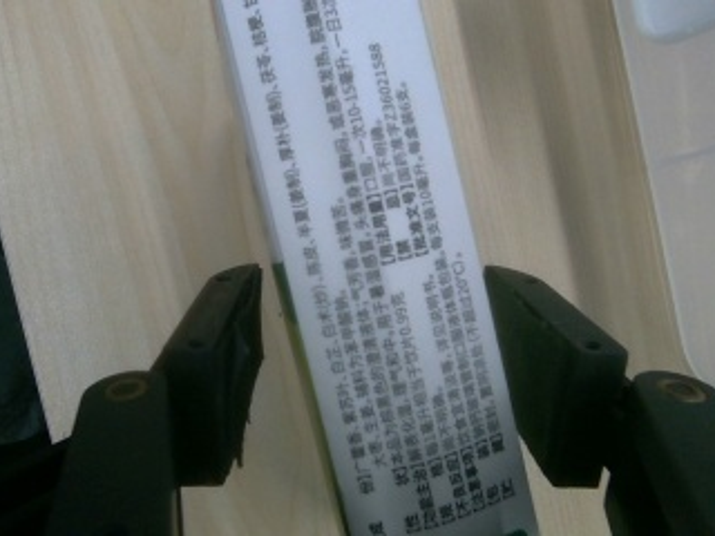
1. Estimate depth: point (199, 508). Answer in millimetres. A rough figure will do.
155 mm
2. What is the distance between the camera and point (637, 72), in millimetres? A rough figure will do.
175 mm
3. Seen from the camera, which is farther off, point (550, 99) or point (213, 394)?
Point (550, 99)
